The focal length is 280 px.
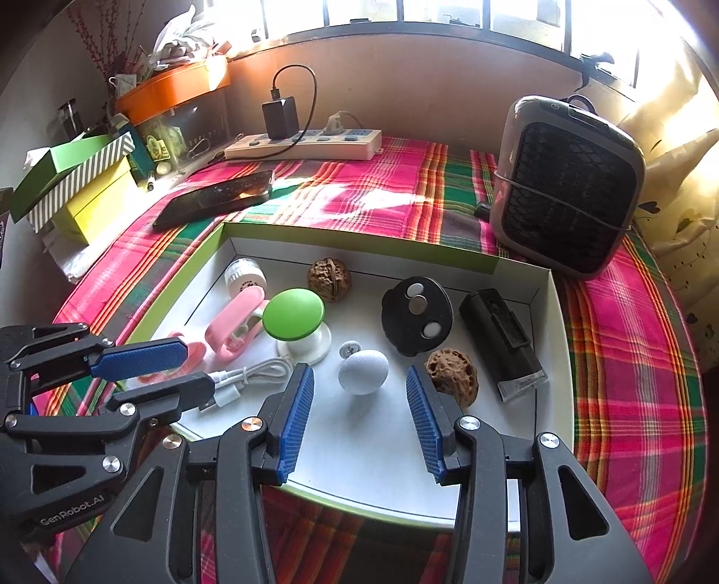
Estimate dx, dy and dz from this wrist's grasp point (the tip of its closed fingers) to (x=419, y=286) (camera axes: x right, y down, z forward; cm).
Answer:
(3.4, -4.5, 2.8)

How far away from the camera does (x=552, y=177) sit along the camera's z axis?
0.465 feet

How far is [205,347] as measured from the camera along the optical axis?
15.0 centimetres

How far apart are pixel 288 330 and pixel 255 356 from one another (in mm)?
42

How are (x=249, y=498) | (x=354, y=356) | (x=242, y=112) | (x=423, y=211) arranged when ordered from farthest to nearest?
(x=242, y=112)
(x=423, y=211)
(x=354, y=356)
(x=249, y=498)

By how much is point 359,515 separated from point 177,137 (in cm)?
61.5

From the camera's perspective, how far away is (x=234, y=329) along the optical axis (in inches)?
5.71

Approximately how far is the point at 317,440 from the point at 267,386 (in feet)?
0.14

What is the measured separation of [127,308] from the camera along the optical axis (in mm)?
195

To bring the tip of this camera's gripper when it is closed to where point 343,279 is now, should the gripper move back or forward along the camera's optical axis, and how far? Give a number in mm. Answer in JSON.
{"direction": "forward", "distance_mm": 39}

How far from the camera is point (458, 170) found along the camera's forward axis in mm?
317

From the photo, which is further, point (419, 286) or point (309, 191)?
point (309, 191)

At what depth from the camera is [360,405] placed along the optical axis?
137mm

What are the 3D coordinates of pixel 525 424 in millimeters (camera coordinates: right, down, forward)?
(91, 67, 119)

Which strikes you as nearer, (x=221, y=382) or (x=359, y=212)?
(x=221, y=382)

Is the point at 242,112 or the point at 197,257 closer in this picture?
the point at 197,257

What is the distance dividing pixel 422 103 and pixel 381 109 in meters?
0.07

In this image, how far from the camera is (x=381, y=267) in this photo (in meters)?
0.18

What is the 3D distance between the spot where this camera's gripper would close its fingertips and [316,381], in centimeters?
3.0

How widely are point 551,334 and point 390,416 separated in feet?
0.33

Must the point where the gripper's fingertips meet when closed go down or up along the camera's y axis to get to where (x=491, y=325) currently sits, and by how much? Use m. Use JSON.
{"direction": "up", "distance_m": 0.023}

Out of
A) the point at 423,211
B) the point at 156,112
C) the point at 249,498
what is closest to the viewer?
the point at 249,498

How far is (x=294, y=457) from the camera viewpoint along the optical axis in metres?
0.08

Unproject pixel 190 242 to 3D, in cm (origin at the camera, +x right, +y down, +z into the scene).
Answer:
(-17.2, -6.0, 24.4)

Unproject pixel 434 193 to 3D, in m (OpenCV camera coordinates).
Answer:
(0.083, -0.116, 0.274)

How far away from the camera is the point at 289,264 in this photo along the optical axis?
20.6cm

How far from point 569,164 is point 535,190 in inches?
1.35
